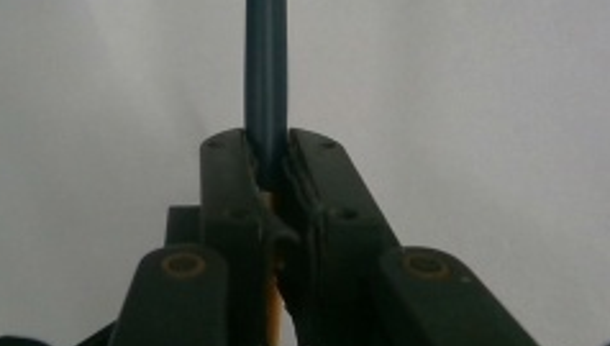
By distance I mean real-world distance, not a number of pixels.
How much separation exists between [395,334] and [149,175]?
104 millimetres

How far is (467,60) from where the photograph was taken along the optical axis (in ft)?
0.542

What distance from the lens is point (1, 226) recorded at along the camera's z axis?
0.153m

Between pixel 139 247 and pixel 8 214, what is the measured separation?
0.041 m

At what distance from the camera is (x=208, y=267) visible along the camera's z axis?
72mm

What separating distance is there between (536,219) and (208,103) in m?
0.095

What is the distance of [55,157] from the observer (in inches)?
6.13

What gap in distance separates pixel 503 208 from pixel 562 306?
0.029m

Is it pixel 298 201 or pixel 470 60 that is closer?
pixel 298 201

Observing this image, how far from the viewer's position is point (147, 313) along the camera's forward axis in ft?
0.205

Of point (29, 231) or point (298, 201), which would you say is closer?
point (298, 201)

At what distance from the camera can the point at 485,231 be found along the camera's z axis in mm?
160

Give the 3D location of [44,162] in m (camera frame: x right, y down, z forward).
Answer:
(-0.077, -0.003, 0.155)

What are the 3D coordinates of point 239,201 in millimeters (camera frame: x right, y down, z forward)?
(-10, 4, 83)

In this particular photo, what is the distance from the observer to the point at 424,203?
16.0 cm

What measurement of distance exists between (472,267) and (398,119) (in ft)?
0.147

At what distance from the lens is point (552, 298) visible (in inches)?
6.29

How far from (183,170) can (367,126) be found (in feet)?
0.177

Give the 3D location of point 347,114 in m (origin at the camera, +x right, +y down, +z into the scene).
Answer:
(0.011, -0.017, 0.162)

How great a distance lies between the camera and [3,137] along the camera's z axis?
0.155 m
